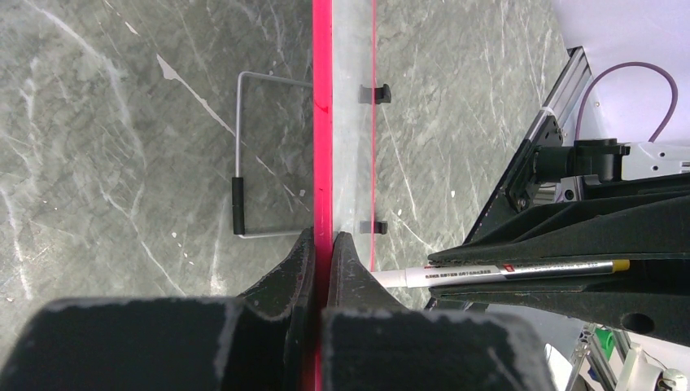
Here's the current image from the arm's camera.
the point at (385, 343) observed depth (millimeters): 33
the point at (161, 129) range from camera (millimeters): 288
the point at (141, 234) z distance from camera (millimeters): 285
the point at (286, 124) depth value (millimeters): 352
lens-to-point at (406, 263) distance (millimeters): 463
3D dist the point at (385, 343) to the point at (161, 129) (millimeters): 306
